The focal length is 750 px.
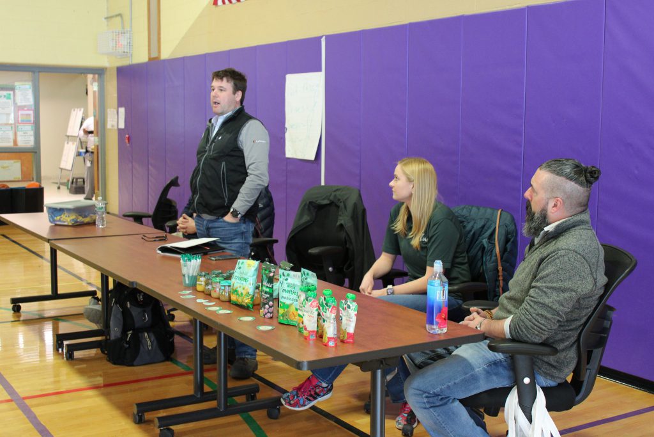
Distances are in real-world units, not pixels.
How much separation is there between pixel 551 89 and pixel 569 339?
206cm

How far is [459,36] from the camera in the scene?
15.7 ft

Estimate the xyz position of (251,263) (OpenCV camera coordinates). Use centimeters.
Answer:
(-30, 18, 295)

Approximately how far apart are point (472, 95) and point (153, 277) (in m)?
2.37

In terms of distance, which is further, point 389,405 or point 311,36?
point 311,36

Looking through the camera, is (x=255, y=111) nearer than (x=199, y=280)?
No

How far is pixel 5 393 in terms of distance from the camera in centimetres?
383

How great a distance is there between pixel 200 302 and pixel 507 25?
261 centimetres

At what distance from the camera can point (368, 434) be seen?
335 centimetres

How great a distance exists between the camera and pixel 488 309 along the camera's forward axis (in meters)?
3.06

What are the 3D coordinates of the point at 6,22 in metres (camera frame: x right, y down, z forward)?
(-4.24, -2.58, 9.95)

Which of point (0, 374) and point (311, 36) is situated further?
point (311, 36)

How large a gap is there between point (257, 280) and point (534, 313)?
1185 mm

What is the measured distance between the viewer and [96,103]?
11602mm

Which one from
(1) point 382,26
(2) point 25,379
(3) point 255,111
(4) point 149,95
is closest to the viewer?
(2) point 25,379

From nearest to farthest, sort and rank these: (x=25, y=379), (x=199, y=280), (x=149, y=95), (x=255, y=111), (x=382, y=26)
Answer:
(x=199, y=280)
(x=25, y=379)
(x=382, y=26)
(x=255, y=111)
(x=149, y=95)

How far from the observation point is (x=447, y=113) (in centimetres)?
488

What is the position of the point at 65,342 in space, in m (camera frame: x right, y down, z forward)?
(-1.67, 0.79, 4.79)

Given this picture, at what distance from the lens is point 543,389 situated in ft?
8.59

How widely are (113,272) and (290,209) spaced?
3124 mm

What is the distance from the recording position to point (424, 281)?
143 inches

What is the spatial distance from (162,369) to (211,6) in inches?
202

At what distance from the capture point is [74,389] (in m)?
3.91
